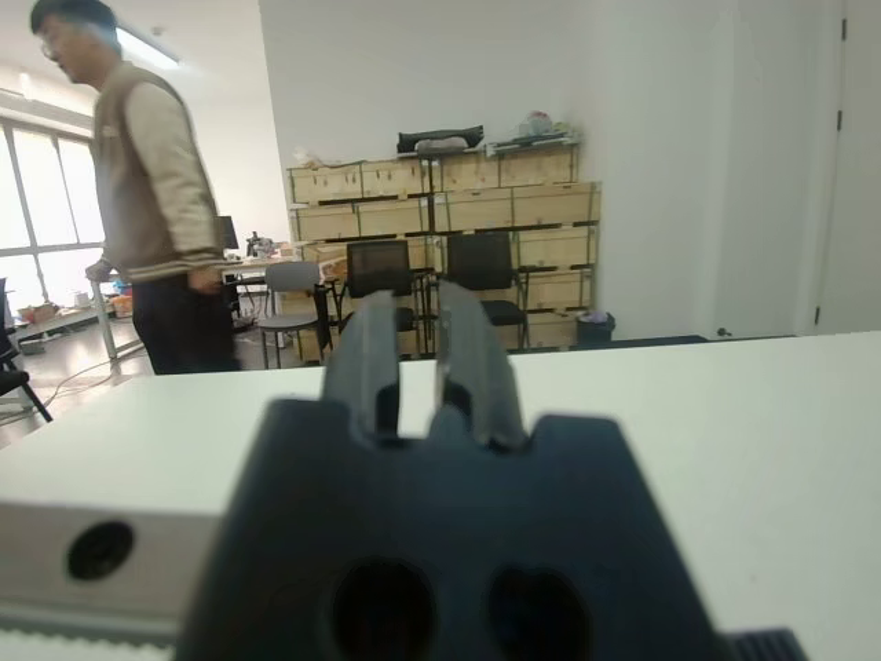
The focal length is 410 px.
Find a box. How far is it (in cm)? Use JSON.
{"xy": [540, 205], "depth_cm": 272.1}
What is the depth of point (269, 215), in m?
4.480
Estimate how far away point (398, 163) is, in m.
2.811
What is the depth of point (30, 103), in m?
3.739
